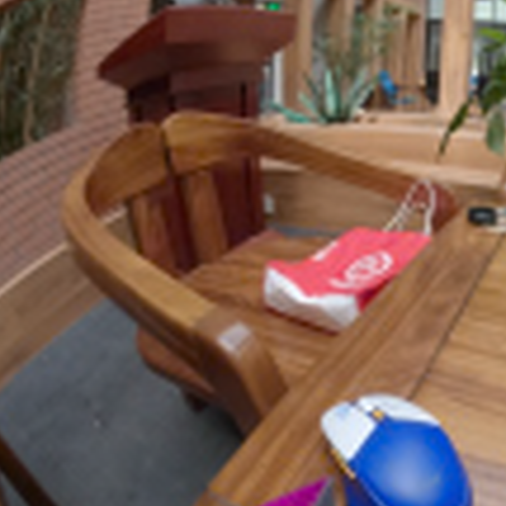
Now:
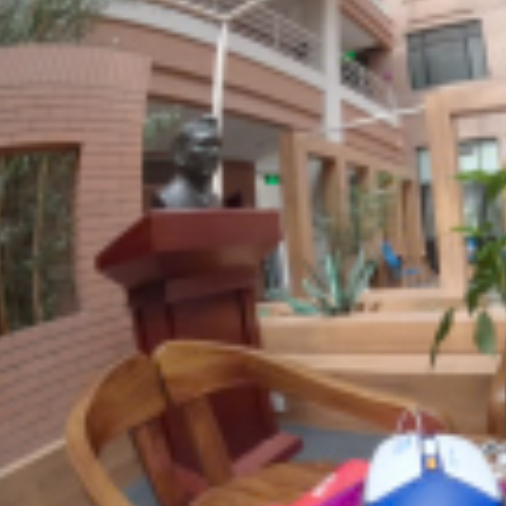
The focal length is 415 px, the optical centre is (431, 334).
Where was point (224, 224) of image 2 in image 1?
[238, 21]
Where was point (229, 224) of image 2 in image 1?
[243, 21]
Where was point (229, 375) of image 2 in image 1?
[234, 148]
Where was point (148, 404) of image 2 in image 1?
[150, 172]
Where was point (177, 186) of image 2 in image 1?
out of view
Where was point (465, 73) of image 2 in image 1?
out of view
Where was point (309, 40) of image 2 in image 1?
out of view
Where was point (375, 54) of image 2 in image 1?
out of view
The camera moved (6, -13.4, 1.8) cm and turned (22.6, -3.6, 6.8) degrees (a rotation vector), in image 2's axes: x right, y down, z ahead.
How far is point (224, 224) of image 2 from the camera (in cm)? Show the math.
Match in image 1: (238, 21)
Lens distortion: too large to triangulate
Depth by eye: about 131.1 cm
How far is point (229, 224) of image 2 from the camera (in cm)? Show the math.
Match in image 1: (243, 21)
Lens distortion: too large to triangulate
Depth by eye: about 132.9 cm
